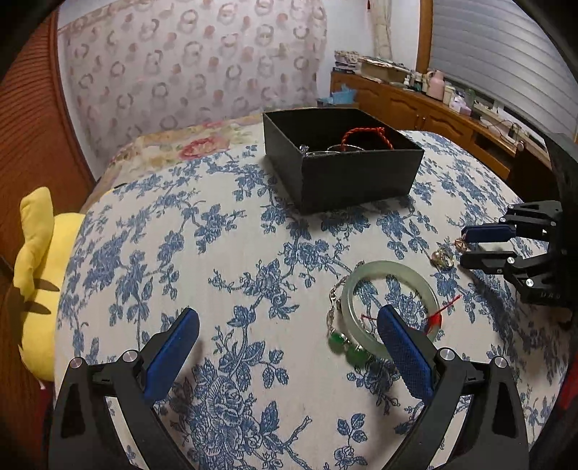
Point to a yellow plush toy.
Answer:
(39,267)

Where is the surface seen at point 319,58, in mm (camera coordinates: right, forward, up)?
(288, 1528, 1773)

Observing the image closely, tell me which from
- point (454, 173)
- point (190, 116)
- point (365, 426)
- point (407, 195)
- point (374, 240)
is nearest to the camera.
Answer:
point (365, 426)

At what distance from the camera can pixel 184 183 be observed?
229mm

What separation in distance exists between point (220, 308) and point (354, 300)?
0.087m

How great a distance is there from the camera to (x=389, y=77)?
3.961ft

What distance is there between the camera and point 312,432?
0.086m

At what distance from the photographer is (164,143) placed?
97.6 centimetres

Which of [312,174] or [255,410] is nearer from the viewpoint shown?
[255,410]

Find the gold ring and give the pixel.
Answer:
(444, 256)

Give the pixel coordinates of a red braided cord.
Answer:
(365, 135)

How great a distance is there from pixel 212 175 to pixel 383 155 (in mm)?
182

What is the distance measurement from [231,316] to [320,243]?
85 mm

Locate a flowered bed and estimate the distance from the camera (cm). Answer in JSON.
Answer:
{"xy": [188, 144], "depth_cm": 97.2}

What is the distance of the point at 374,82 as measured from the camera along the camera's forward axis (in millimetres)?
1324

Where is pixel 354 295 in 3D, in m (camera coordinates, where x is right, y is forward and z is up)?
(0.043, 0.140, -0.033)

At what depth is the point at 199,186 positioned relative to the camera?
0.732 ft

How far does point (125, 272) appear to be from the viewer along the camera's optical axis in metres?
0.150

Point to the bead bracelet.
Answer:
(339, 334)

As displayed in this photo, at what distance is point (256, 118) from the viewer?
3.858 feet

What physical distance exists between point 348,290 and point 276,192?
0.394 ft

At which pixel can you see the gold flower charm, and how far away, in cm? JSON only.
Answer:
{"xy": [460, 244], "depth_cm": 16.3}

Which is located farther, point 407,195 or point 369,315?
point 407,195
